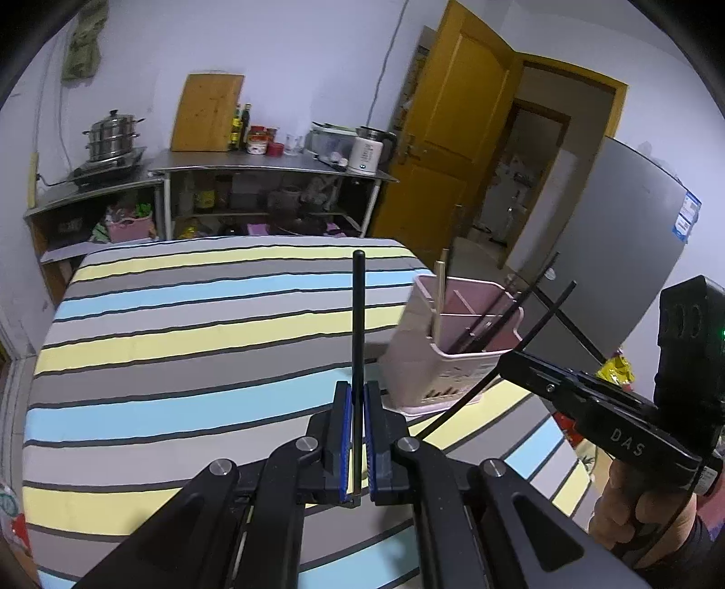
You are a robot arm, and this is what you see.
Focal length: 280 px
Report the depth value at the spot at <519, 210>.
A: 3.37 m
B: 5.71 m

A

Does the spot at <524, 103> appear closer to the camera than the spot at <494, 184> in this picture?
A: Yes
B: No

A

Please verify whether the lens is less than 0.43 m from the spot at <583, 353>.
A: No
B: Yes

A

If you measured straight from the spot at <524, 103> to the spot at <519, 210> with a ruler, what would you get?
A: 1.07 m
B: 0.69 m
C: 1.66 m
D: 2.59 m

C

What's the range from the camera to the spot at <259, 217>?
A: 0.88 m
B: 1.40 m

B

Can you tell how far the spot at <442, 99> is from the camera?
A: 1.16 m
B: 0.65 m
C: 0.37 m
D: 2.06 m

A

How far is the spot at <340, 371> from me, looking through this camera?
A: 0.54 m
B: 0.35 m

B

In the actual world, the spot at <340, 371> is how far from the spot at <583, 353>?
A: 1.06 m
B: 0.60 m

A

